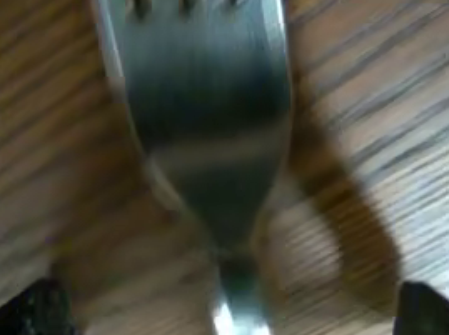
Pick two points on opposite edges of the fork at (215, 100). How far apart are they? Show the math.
True span ~ 2.5 cm
Edge pixels: (129, 116), (290, 87)
Span in pixels = sqrt((290 - 129)**2 + (116 - 87)**2) = 164 px
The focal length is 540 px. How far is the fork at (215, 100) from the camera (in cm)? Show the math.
Depth = focal length * true span / span in pixels = 540 * 2.5 / 164 = 8.2 cm
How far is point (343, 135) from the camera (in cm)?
8.7
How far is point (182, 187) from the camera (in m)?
0.087
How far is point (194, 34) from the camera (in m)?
0.080
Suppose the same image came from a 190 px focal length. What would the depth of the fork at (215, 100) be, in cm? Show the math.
Depth = focal length * true span / span in pixels = 190 * 2.5 / 164 = 2.9 cm
